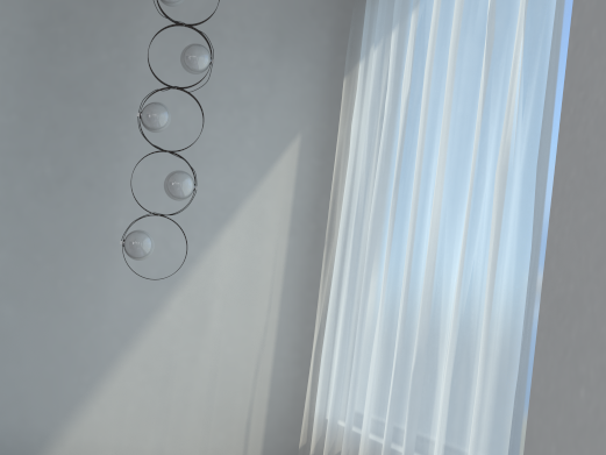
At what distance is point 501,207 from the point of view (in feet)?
11.1

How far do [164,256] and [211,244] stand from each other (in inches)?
11.2

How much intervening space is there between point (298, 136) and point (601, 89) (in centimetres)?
362

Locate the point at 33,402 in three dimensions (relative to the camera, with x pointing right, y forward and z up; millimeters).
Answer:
(-1549, 5787, -1002)

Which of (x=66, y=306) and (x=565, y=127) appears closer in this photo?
(x=565, y=127)

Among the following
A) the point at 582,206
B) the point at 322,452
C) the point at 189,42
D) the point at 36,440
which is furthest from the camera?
the point at 189,42

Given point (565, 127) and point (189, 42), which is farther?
point (189, 42)

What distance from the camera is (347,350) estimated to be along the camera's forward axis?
5158 millimetres

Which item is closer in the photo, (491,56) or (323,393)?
(491,56)

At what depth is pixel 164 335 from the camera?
235 inches

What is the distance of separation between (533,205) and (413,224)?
1064 mm

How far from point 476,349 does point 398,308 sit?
98 cm

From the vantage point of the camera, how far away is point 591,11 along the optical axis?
9.30 feet

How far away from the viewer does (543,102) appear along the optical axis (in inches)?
131

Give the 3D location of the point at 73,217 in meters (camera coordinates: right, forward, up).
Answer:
(-1.33, 5.93, 0.06)

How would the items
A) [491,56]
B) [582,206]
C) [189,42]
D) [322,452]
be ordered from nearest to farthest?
[582,206]
[491,56]
[322,452]
[189,42]

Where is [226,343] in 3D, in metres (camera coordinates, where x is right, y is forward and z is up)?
(-0.45, 6.04, -0.69)

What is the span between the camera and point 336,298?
5.51m

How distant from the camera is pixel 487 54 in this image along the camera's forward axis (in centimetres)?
370

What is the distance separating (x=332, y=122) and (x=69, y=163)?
62.6 inches

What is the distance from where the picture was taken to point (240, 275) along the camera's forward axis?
20.0 feet

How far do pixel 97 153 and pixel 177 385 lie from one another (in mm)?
1441

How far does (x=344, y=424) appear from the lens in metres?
5.08
